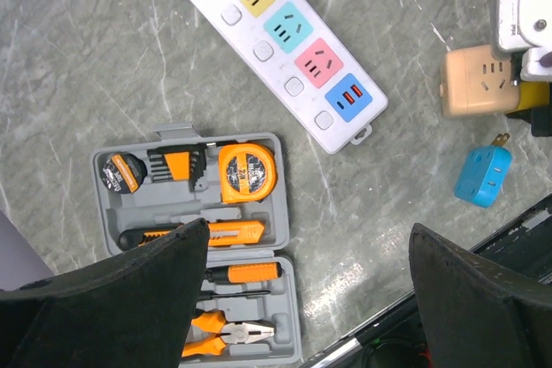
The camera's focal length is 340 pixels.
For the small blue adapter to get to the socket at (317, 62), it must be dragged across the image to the left.
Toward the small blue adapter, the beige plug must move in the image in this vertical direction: down.
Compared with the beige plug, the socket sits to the left in the photo.
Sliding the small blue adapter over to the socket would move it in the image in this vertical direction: up.
